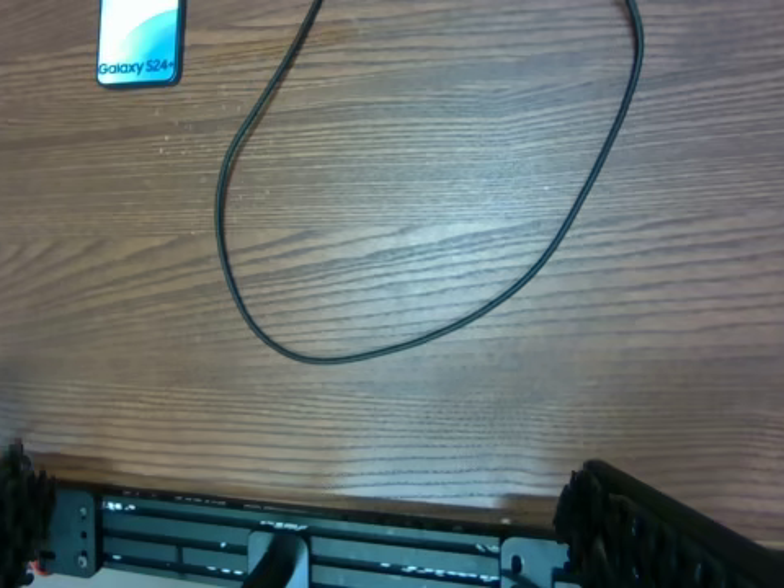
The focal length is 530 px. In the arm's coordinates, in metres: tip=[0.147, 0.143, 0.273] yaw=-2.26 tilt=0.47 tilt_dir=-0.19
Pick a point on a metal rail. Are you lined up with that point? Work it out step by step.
Metal rail: at (371, 552)
Where the gripper would land: (417, 336)
Gap right in the picture ≈ -0.028 m
Gap up in the picture ≈ -0.147 m
Picture right, in the arm's axes = (cos(yaw), sin(yaw)) = (cos(-2.26), sin(-2.26)) = (-0.636, -0.772)
Picture up, in the arm's axes = (-sin(yaw), cos(yaw)) = (0.772, -0.636)
Move = gap right · picture right + gap up · picture up = -0.028 · (-0.636, -0.772) + (-0.147) · (0.772, -0.636) = (-0.096, 0.115) m
New position = tip + move = (0.147, 0.143) + (-0.096, 0.115) = (0.051, 0.258) m
Length of the move = √((-0.096)² + 0.115²) = 0.150 m
Lined up (within 0.02 m)? 0.150 ≥ 0.02, so no
